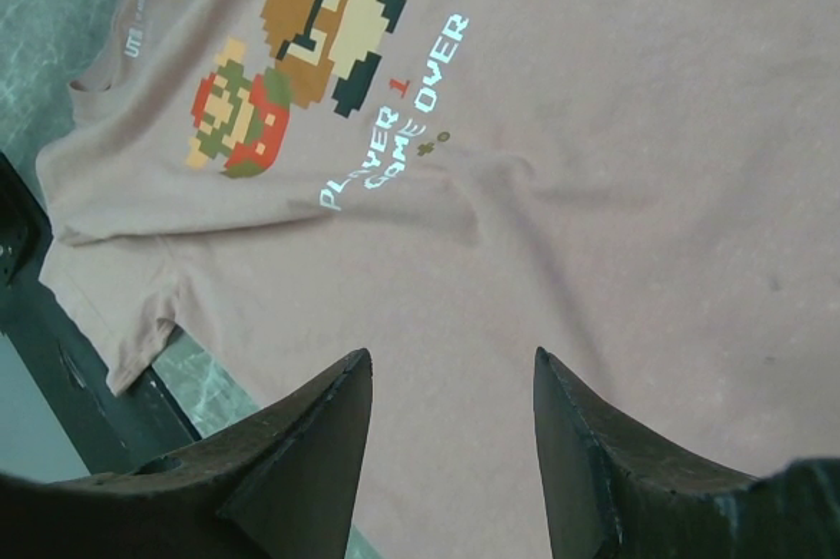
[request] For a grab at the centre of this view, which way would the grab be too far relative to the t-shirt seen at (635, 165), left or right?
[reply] Left.
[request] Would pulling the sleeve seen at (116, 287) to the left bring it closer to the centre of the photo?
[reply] No.
